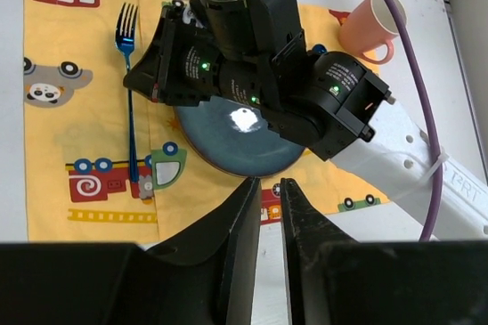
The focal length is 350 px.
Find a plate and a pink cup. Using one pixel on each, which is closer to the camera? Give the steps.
Plate: at (227, 131), depth ≈ 47.4 cm
Pink cup: at (370, 28), depth ≈ 57.0 cm
Depths: 47.4 < 57.0
Closer to the camera: plate
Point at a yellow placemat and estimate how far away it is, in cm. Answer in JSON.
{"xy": [82, 198], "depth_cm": 38.8}
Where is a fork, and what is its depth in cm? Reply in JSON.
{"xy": [128, 15], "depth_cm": 45.2}
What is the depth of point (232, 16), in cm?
24.9
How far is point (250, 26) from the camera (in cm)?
25.2
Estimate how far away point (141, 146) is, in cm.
43.2
